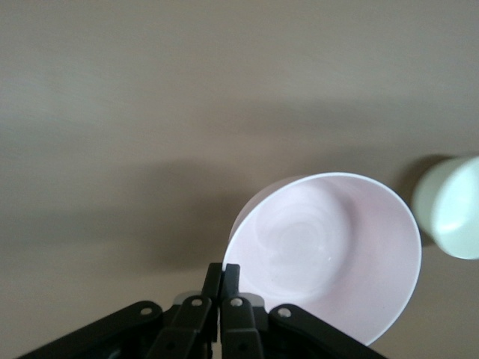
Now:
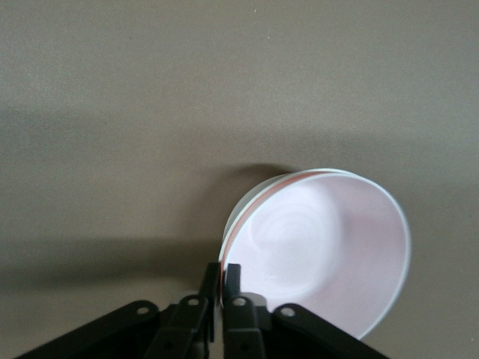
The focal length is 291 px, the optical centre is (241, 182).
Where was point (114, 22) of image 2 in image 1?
[365, 93]
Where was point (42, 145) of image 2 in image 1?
[329, 163]
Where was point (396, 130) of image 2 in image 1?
out of view
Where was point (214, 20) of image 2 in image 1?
[414, 82]
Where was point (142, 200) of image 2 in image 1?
hidden
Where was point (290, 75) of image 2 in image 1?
[453, 105]
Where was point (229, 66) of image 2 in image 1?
[421, 106]
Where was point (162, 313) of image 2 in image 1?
on the gripper
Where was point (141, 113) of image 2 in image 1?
[376, 139]
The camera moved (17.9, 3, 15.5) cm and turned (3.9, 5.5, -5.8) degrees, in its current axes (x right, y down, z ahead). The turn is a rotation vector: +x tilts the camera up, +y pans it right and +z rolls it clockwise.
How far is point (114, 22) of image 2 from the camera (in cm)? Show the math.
In image 1: (365, 93)
Lens distortion: small
With the camera's turn undone = (365, 93) rotated by (-3.9, -5.5, 5.8) degrees = (338, 128)
Parallax in x = 338 − 114 = 224 px
Pixels from centre = 338 − 241 = 97 px
Depth = (focal length × move right − pixels from centre × move ahead) / parallax = (291 × 17.9 − 97 × 15.5) / 224 = (5208.9 − 1503.5) / 224 = 3705.4 / 224 = 16.5 cm
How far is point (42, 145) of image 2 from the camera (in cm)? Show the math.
In image 1: (329, 163)
Lens distortion: small
With the camera's turn undone = (329, 163) rotated by (-3.9, -5.5, 5.8) degrees = (300, 190)
Parallax in x = 300 − 42 = 258 px
Pixels from centre = 300 − 241 = 59 px
Depth = (focal length × move right − pixels from centre × move ahead) / parallax = (291 × 17.9 − 59 × 15.5) / 258 = (5208.9 − 914.5) / 258 = 4294.4 / 258 = 16.6 cm
